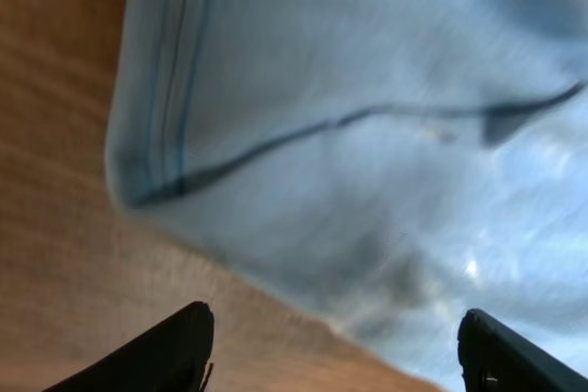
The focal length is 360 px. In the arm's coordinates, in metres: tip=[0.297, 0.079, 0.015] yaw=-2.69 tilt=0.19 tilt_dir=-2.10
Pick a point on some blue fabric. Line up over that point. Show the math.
Blue fabric: pixel (394, 223)
Going straight down, the gripper lands at: (324, 270)
Gap right in the image ≈ 0.024 m
Gap up in the image ≈ 0.016 m
Image right, in the arm's axes = (cos(yaw), sin(yaw)) = (cos(-2.69), sin(-2.69)) = (-0.900, -0.436)
Image up, in the arm's axes = (-sin(yaw), cos(yaw)) = (0.436, -0.900)
Move = gap right * image right + gap up * image up = 0.024 * (-0.900, -0.436) + 0.016 * (0.436, -0.900) = (-0.015, -0.025) m
New position = tip + move = (0.297, 0.079) + (-0.015, -0.025) = (0.282, 0.054) m
Distance to move = sqrt((-0.015)^2 + (-0.025)^2) = 0.029 m
Already lined up (within 0.02 m)? 0.029 >= 0.02, so no
